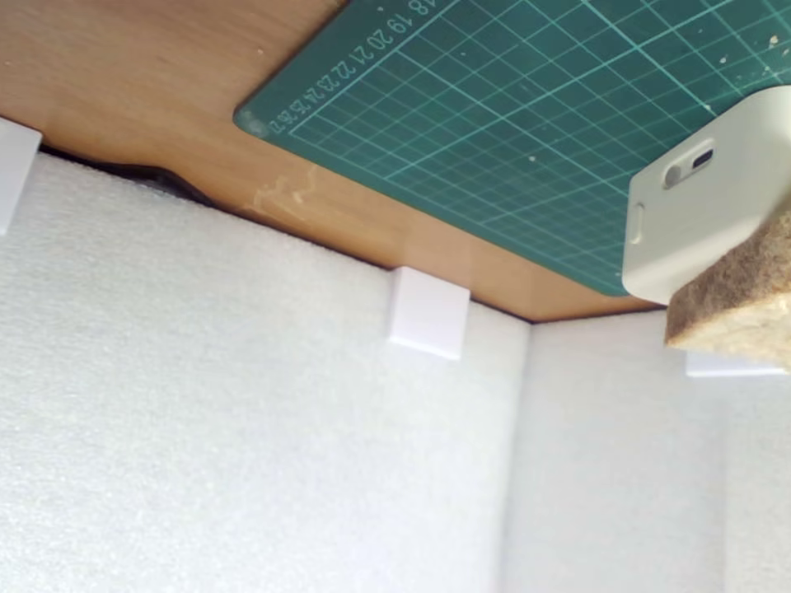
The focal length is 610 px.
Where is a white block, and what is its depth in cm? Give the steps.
Position in the image: (431, 301)
Edges: (416, 348), (436, 278)
Size in the image = √((436 - 416)² + (348 - 278)²) = 73 px
True size ≈ 6.6 cm
Distance = focal length × true size / size in the image = 610 × 6.6 / 73 = 55.2 cm
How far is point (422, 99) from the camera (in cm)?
28.5
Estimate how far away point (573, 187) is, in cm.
34.4
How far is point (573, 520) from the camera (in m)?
0.526
